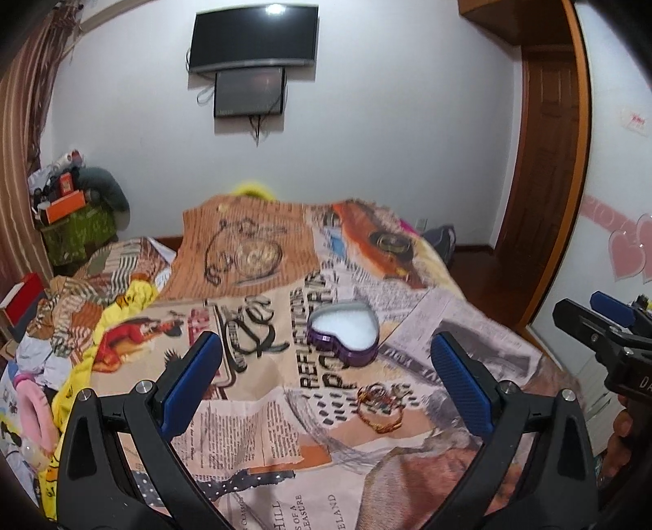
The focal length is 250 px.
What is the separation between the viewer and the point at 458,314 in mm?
384

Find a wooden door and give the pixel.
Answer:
[546, 155]

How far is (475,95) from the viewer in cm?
132.0

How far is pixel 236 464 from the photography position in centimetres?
16.7

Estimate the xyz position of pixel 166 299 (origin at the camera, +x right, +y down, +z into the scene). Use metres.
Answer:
(-0.380, 0.087, 0.503)

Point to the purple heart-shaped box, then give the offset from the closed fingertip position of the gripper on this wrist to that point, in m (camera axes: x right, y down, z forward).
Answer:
[344, 334], offset (0.025, 0.061, 0.198)

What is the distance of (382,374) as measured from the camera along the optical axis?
0.943 ft

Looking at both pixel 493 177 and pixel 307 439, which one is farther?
pixel 493 177

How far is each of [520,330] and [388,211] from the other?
102.6cm

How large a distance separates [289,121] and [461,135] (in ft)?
4.014

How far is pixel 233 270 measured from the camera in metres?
0.607

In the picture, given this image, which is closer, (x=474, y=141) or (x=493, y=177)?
(x=474, y=141)

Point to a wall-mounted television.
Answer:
(255, 39)

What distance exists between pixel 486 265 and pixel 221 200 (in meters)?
2.053

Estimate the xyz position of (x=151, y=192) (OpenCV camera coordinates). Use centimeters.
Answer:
(-113.3, -45.8, 128.8)

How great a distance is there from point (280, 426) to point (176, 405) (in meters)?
0.181

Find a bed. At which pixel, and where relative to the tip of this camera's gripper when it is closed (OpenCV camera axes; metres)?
(407, 294), offset (0.148, 0.022, 0.308)

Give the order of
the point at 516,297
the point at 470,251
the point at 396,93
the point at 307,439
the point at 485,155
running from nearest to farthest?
the point at 307,439
the point at 396,93
the point at 516,297
the point at 485,155
the point at 470,251

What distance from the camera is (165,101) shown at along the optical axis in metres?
1.036

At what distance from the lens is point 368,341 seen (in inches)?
12.30

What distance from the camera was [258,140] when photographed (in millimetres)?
1306
